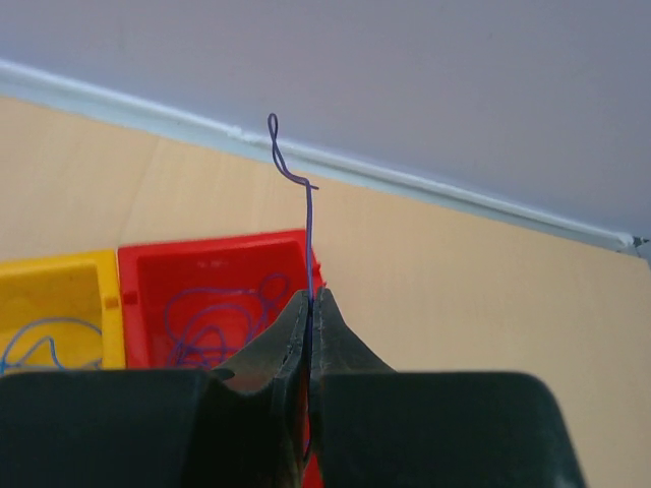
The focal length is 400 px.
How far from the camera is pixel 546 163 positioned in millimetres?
434

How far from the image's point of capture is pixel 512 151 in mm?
423

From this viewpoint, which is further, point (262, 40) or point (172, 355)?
point (262, 40)

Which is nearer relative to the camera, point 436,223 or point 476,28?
point 476,28

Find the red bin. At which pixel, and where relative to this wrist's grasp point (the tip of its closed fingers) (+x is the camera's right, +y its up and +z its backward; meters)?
[203,266], offset (-0.076, 0.006, -0.114)

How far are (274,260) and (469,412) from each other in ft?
0.835

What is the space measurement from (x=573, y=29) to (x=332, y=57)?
190 mm

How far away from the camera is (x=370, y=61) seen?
1.120 ft

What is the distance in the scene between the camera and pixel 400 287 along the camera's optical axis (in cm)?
37.5

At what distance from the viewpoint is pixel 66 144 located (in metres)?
0.338

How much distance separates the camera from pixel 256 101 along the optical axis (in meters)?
0.384

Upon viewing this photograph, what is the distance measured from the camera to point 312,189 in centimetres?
39.9

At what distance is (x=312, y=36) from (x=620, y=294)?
449 mm

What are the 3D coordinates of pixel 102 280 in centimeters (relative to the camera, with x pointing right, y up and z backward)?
(-12.4, -1.8, -21.9)

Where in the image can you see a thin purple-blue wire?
(308,224)

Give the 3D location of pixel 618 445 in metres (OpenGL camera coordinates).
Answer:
(0.269, -0.183, -0.366)

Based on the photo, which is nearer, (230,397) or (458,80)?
(230,397)

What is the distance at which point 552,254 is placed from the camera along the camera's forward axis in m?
0.464

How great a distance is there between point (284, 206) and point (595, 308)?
1.188 feet
